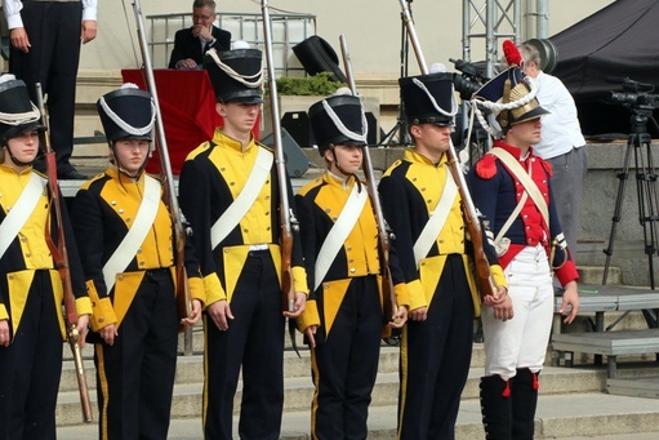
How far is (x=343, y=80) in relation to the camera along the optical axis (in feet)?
63.6

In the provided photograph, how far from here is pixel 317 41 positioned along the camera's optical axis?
65.1ft

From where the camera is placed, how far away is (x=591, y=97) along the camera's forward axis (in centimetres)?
1739

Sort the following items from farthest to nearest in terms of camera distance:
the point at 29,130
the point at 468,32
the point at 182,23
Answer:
the point at 182,23 > the point at 468,32 > the point at 29,130

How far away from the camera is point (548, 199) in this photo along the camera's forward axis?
981 cm

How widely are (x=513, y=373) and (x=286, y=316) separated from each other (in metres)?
1.33

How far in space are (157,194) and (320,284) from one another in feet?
3.09

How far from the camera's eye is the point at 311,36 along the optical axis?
2020 cm

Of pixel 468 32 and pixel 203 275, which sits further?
pixel 468 32

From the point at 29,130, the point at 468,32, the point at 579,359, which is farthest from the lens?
the point at 468,32

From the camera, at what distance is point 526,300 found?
9624 mm

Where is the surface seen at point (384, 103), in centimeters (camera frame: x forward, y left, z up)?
(2117, -61, 129)

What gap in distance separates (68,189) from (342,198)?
2.94m

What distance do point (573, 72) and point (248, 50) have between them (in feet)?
29.0

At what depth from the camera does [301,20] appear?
68.8ft

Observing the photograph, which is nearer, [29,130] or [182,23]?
[29,130]

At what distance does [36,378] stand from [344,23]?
530 inches

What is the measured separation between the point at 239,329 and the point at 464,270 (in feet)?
4.20

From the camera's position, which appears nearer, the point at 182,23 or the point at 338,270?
the point at 338,270

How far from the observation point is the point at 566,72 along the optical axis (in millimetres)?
17499

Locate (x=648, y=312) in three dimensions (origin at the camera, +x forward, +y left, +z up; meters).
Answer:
(13.61, -2.27, -0.66)

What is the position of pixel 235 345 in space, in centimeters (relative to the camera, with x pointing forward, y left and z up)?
(883, 44, -58)

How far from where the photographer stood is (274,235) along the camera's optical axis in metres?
8.92
